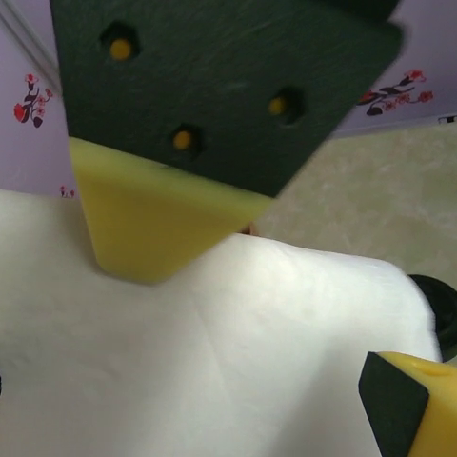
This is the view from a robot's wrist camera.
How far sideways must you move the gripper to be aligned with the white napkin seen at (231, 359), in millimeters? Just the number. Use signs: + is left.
-16

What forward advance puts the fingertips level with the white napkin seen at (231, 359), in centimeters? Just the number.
0.9

